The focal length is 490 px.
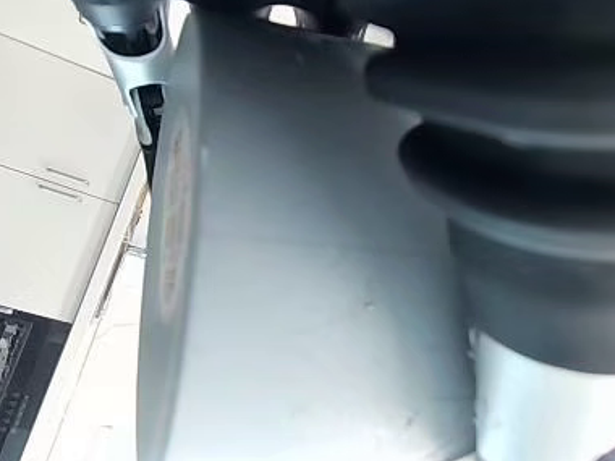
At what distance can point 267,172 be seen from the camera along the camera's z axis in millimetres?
74

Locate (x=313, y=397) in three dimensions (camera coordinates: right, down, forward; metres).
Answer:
(0.001, 0.025, 0.075)

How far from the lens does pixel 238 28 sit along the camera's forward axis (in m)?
0.082

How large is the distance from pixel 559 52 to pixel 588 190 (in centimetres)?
1.6

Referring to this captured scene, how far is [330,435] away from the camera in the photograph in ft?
0.251

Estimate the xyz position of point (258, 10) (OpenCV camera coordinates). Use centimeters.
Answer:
(-0.9, -4.0, 8.6)

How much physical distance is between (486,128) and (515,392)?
0.039 metres

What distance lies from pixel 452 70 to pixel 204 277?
0.141ft

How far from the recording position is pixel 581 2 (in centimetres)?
4.5

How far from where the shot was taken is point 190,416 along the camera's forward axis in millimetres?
71

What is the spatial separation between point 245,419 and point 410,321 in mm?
29

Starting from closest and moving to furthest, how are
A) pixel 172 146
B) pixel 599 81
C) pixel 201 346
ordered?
1. pixel 599 81
2. pixel 201 346
3. pixel 172 146

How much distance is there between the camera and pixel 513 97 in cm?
4.9

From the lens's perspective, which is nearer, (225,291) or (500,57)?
(500,57)

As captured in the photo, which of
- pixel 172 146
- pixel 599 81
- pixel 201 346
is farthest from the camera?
pixel 172 146

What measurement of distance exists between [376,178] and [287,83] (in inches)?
0.84

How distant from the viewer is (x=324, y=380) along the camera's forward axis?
75 millimetres

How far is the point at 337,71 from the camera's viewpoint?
8.1cm

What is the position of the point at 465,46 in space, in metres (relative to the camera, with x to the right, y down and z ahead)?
(0.018, -0.021, 0.053)

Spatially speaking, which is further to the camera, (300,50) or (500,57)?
(300,50)

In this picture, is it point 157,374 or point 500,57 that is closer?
point 500,57

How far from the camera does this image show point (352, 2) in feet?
0.205
